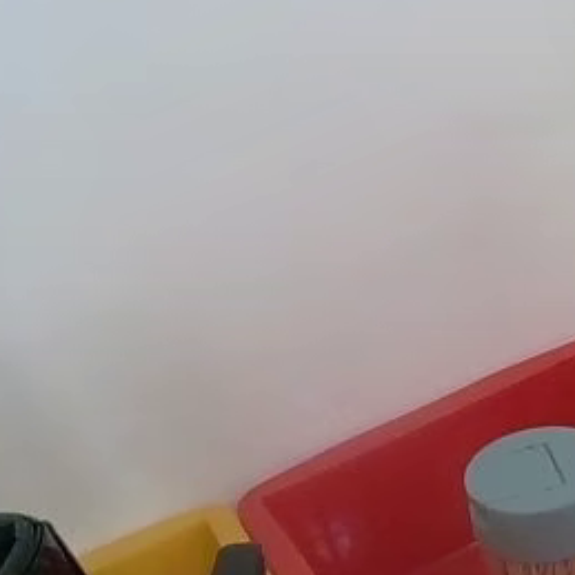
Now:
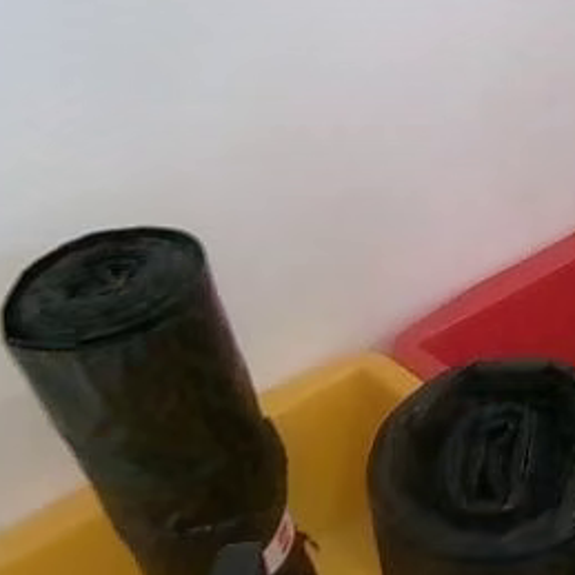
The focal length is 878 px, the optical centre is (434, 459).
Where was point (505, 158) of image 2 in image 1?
[369, 325]
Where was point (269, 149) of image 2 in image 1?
[101, 327]
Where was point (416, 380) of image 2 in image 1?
[243, 534]
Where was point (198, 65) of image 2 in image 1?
[18, 260]
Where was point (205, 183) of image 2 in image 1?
[36, 357]
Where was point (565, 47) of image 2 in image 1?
[418, 222]
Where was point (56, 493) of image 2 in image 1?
out of view
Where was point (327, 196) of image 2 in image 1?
[169, 365]
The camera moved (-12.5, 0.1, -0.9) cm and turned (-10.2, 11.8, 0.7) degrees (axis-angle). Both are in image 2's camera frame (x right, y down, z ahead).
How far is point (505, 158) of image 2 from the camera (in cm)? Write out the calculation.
Same point in image 1: (369, 325)
Lens distortion: small
With the camera's turn undone = (369, 325) rotated by (10.2, -11.8, -0.7) degrees = (171, 152)
Parallax in x = 171 − 505 = -334 px
Pixels from centre = 171 − 434 = -263 px
Depth = (focal length × move right − pixels from centre × move ahead) ÷ parallax = (878 × (-12.5) − (-263) × (-0.9)) ÷ (-334) = (-10975 − 236.7) ÷ (-334) = -11211.7 ÷ (-334) = 33.6 cm
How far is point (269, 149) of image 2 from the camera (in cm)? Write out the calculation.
Same point in image 1: (101, 327)
Lens distortion: small
With the camera's turn undone = (101, 327) rotated by (10.2, -11.8, -0.7) degrees = (-153, 141)
Parallax in x = -153 − 269 = -422 px
Pixels from centre = -153 − 434 = -587 px
Depth = (focal length × move right − pixels from centre × move ahead) ÷ parallax = (878 × (-12.5) − (-587) × (-0.9)) ÷ (-422) = (-10975 − 528.3) ÷ (-422) = -11503.3 ÷ (-422) = 27.3 cm
